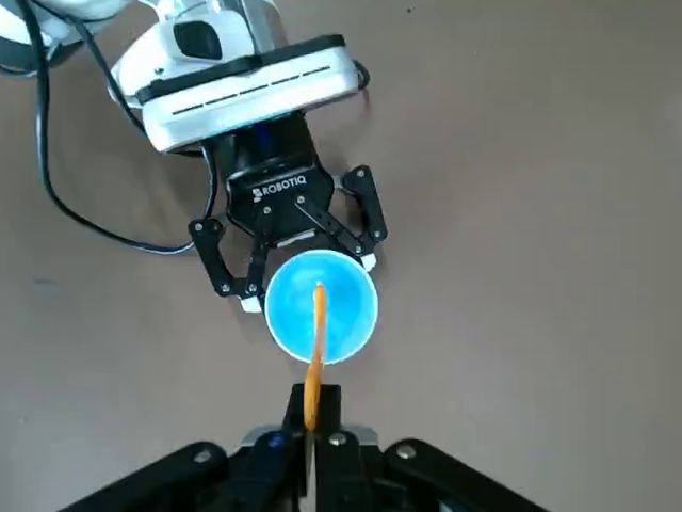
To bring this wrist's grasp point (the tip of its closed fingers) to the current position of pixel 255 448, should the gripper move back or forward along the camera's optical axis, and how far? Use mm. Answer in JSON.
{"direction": "back", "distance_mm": 51}

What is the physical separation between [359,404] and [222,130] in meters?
0.26

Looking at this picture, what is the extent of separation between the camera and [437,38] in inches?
14.53

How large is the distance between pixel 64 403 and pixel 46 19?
29.7 centimetres

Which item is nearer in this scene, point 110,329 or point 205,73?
point 205,73

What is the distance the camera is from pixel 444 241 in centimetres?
37.0

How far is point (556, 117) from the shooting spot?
375 mm

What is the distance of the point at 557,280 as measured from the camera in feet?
1.23

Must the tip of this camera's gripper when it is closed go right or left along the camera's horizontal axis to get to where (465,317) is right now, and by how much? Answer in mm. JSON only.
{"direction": "right", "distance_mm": 119}

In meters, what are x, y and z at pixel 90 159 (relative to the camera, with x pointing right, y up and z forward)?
(-0.218, 0.085, 0.354)

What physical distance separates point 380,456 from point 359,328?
0.18 meters

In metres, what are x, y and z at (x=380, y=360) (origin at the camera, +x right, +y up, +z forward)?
(0.034, -0.091, 0.368)

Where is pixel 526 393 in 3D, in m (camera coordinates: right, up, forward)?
(0.169, -0.124, 0.375)

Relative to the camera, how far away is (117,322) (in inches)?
14.03

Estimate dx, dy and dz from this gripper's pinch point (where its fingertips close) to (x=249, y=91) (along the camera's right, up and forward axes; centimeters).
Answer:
(-4.1, 14.4, 6.4)

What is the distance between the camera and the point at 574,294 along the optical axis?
0.38 metres

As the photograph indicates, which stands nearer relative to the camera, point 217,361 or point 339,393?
point 339,393

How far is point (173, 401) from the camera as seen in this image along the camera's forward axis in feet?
1.18

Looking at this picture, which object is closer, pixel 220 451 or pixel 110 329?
pixel 220 451

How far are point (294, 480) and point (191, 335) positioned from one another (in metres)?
0.28

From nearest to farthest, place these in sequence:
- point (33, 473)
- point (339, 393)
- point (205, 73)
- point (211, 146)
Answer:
1. point (339, 393)
2. point (205, 73)
3. point (211, 146)
4. point (33, 473)

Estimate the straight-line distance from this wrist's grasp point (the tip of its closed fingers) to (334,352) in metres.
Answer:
0.13

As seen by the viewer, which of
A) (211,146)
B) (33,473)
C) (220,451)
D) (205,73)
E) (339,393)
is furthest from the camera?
(33,473)

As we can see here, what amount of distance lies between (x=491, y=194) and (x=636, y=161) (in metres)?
0.14

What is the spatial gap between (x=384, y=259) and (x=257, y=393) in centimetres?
16.2

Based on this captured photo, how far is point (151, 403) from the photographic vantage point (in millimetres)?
358

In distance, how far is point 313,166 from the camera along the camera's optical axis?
30.6cm
